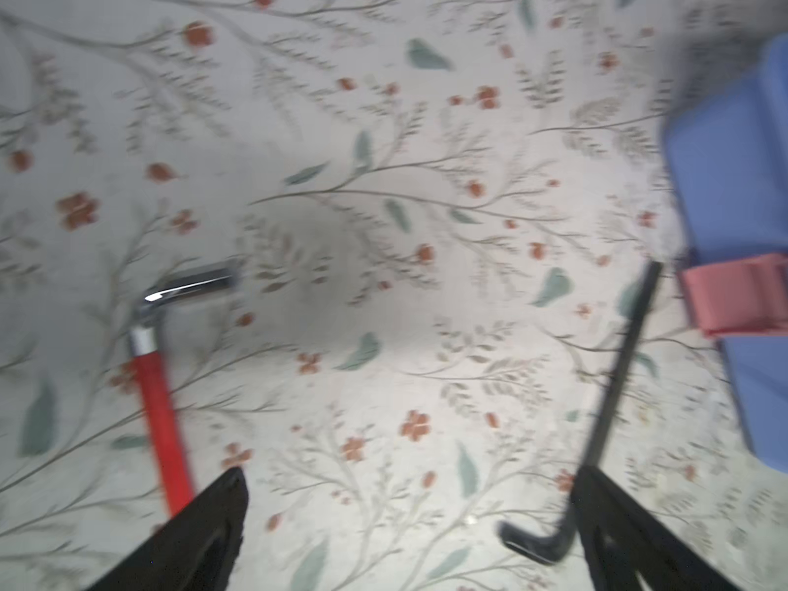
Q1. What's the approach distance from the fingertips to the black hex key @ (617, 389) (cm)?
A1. 11.0

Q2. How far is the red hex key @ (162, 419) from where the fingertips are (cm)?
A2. 12.9

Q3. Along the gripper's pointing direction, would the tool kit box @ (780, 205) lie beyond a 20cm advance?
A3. no

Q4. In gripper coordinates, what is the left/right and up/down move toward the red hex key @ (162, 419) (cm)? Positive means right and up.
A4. [-11.4, -3.0]

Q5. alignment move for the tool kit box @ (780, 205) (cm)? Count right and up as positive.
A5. [+21.7, +4.5]

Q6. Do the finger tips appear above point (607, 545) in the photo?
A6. yes

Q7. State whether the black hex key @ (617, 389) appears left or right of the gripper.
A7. right

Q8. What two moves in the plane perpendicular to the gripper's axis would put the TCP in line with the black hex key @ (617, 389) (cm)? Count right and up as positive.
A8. [+14.1, -6.5]

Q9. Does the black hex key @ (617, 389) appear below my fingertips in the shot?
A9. no

